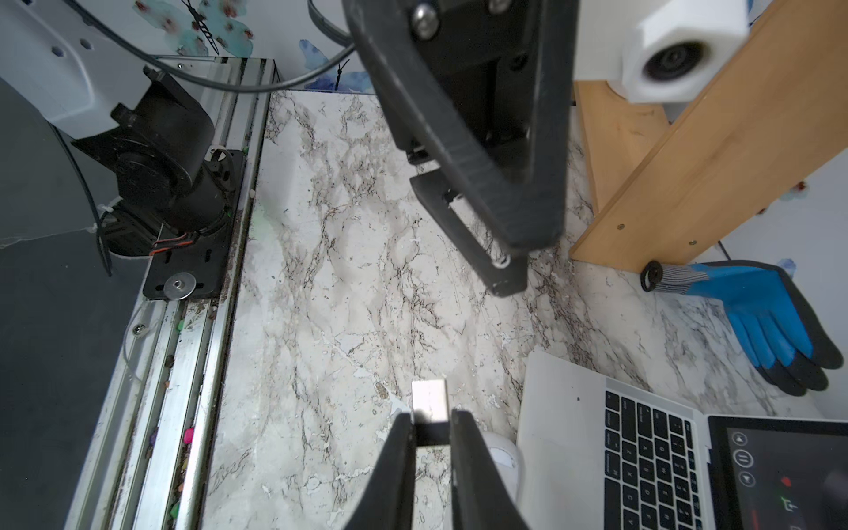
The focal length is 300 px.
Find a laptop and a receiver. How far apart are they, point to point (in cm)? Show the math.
Laptop: at (562, 412), depth ≈ 32.1 cm
Receiver: at (428, 400), depth ≈ 10.1 cm
Gap in the image plane ≈ 18.2 cm
Depth gap = 32.1 − 10.1 = 22.0 cm
Total distance = √(gap in the image plane² + depth gap²) = √(18.2² + 22.0²) = 28.6 cm
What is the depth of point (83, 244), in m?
0.324
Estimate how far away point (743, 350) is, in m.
0.394
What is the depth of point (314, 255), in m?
0.368
